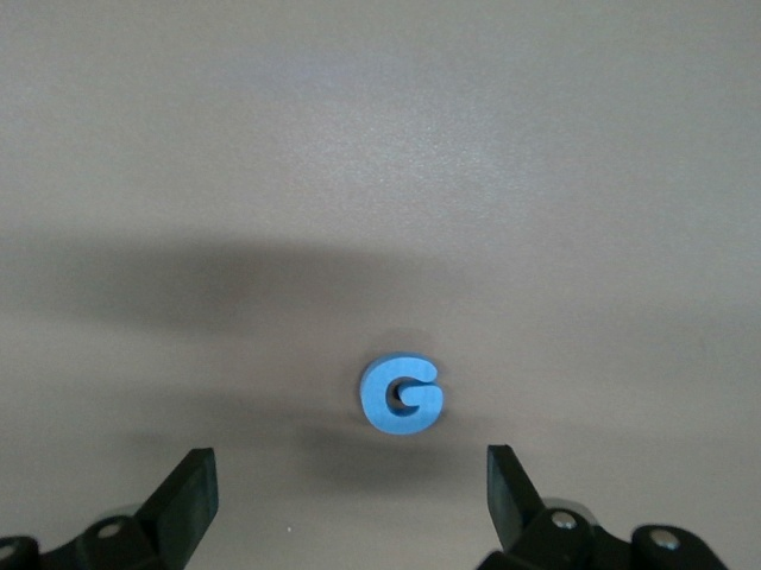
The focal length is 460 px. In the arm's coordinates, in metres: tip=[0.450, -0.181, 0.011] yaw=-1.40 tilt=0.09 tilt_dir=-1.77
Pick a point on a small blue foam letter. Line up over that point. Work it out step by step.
Small blue foam letter: at (408, 371)
Going straight down, the gripper lands at: (351, 430)
Offset right in the image ≈ 0.022 m
Offset up in the image ≈ 0.026 m
Image right, in the arm's axes = (cos(yaw), sin(yaw)) = (cos(-1.40), sin(-1.40)) = (0.170, -0.985)
Image up, in the arm's axes = (-sin(yaw), cos(yaw)) = (0.985, 0.170)
Move = offset right * image right + offset up * image up = 0.022 * (0.170, -0.985) + 0.026 * (0.985, 0.170) = (0.029, -0.017) m
New position = tip + move = (0.450, -0.181) + (0.029, -0.017) = (0.479, -0.198) m
Distance to move = sqrt(0.029^2 + (-0.017)^2) = 0.034 m
Lined up before the move (within 0.02 m)? 0.034 >= 0.02, so no
